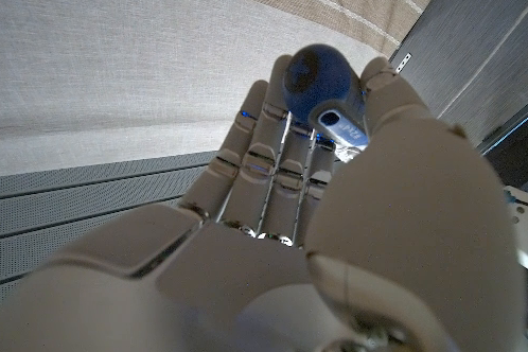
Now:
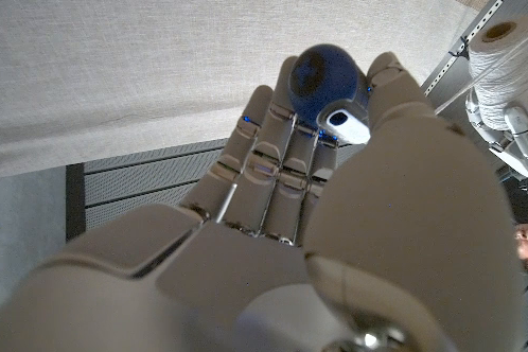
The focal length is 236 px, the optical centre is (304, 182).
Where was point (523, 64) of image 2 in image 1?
hidden
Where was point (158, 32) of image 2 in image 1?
[54, 33]
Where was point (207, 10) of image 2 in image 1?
[119, 18]
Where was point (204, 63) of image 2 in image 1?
[117, 74]
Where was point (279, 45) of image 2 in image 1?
[206, 64]
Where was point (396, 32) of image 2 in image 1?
hidden
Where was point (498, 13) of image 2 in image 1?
[409, 64]
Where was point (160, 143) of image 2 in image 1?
[58, 162]
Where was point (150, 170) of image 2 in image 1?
[51, 199]
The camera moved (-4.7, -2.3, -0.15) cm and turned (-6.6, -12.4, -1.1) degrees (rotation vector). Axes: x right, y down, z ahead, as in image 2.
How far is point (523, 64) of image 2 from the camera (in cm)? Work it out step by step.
Match in image 1: hidden, so can't triangulate
Depth by eye ≈ 22.9 cm
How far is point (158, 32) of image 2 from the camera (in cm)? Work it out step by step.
Match in image 1: (54, 33)
Lens distortion: small, but non-square pixels can throw off triangulation
Depth by eye ≈ 47.0 cm
